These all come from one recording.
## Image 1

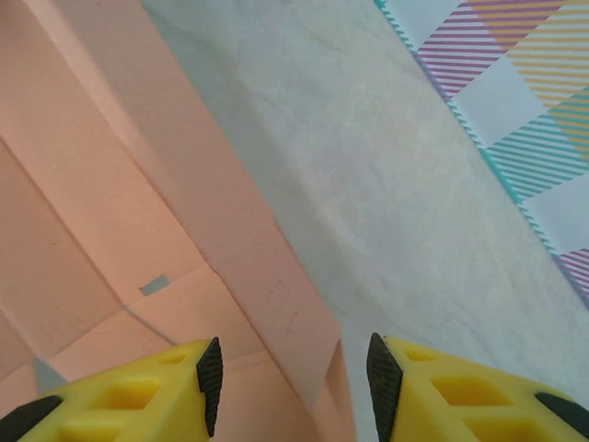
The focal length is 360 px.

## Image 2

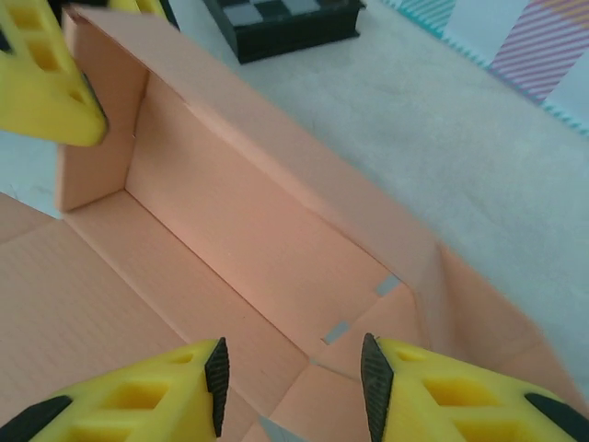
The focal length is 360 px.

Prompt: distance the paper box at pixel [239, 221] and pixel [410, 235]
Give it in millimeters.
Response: 85 millimeters

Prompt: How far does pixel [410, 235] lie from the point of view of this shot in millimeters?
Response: 124 millimeters

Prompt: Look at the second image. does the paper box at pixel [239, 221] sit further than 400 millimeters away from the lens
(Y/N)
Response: N

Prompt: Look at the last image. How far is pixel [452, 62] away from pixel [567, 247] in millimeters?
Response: 283 millimeters

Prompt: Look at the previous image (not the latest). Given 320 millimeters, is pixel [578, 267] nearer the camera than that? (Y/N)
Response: N

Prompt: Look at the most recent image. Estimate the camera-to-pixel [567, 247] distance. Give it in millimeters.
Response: 349 millimeters

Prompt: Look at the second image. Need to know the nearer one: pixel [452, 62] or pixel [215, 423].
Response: Pixel [215, 423]

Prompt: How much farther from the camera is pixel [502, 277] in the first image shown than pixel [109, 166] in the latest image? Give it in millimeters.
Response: 231 millimeters

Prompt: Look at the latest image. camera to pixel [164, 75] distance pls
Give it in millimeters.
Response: 118 millimeters

